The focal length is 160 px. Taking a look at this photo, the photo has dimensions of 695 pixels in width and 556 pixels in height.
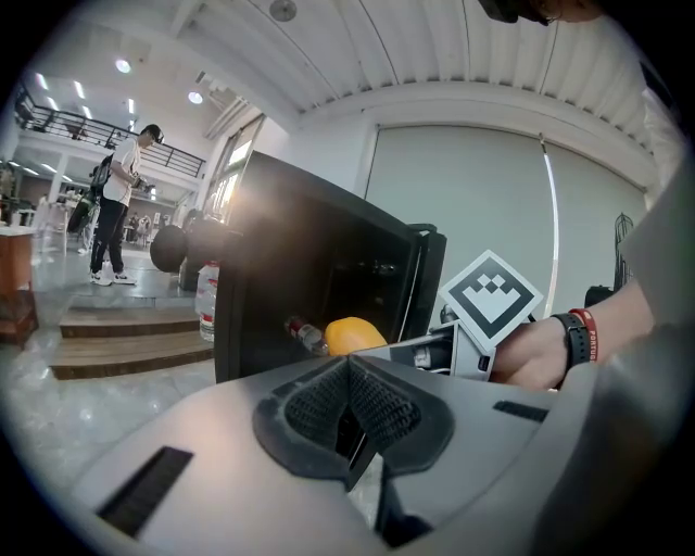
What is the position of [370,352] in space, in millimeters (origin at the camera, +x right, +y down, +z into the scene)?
(23, 75, 152)

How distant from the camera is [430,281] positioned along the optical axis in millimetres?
357

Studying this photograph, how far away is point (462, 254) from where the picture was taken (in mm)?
1229

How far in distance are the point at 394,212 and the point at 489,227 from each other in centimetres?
86.9

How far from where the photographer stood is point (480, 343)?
0.290ft

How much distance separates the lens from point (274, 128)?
2.34 meters

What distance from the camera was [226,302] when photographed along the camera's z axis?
18.4 centimetres

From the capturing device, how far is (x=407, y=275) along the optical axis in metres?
0.38

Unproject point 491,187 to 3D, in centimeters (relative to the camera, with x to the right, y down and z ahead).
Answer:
(129.9, -80.3, 110.3)

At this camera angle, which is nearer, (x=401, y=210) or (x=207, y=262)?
(x=401, y=210)

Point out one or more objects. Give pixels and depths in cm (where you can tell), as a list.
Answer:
- dark fridge (315, 282)
- person (117, 206)
- orange (350, 335): 19.1 cm

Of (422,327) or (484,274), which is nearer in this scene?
(484,274)

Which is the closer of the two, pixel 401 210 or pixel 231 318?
pixel 231 318

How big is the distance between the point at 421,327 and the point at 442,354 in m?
0.26

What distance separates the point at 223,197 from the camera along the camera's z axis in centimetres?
356.3

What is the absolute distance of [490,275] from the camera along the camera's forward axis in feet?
0.34

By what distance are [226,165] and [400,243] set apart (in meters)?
6.39

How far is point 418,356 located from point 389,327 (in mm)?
271
